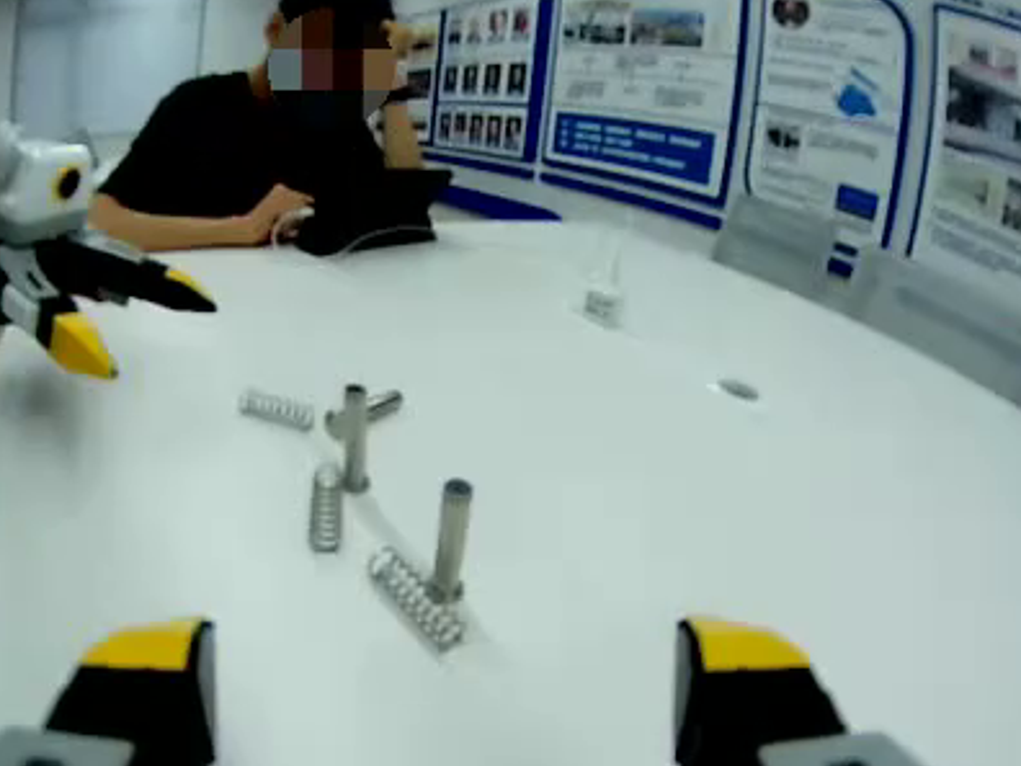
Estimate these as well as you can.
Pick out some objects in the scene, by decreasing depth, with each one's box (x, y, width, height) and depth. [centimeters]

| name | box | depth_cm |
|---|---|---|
| gray chair | [712, 196, 123, 106] | 161.8 |
| black tablet | [294, 168, 160, 87] | 75.7 |
| metal spring | [240, 389, 75, 42] | 33.0 |
| metal pin | [340, 384, 29, 109] | 26.0 |
| metal spring | [309, 462, 34, 90] | 24.5 |
| metal spring | [369, 547, 95, 106] | 21.7 |
| metal pin | [431, 477, 41, 127] | 19.9 |

